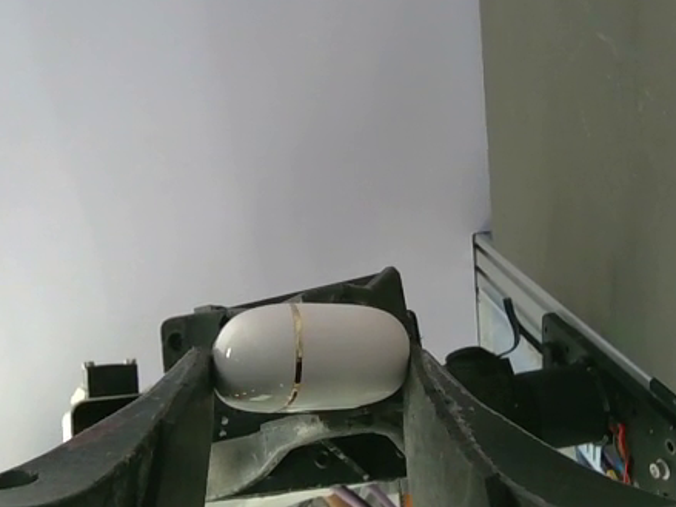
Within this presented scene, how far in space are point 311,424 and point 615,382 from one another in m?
0.347

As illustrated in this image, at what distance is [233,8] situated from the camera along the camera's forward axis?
631mm

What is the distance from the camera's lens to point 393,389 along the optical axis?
0.451ft

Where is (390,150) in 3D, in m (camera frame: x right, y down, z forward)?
(0.059, -0.117, 0.695)

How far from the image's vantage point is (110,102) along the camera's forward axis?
2.115 ft

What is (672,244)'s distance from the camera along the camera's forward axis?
363 millimetres

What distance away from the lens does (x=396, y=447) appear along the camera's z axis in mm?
198

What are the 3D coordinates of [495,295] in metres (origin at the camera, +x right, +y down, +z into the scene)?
(0.180, 0.048, 0.696)

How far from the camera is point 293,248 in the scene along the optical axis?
71.9 cm

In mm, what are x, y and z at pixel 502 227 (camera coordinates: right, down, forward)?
(176, -27, 650)

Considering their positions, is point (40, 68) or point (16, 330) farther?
point (16, 330)

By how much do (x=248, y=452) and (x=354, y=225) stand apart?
53.1cm

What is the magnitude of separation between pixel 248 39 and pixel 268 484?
1.748ft

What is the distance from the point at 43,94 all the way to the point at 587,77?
1.732 feet

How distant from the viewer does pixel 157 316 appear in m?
0.724

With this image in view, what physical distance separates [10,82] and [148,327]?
30.7cm

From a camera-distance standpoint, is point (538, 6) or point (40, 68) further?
point (40, 68)

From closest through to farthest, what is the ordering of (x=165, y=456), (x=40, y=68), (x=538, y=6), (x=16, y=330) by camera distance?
(x=165, y=456) → (x=538, y=6) → (x=40, y=68) → (x=16, y=330)

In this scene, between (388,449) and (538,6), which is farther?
(538,6)

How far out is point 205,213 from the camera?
69.3 centimetres

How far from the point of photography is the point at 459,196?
2.367 feet

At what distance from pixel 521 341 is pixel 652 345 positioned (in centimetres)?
23.5

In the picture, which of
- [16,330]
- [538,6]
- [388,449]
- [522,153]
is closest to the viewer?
[388,449]
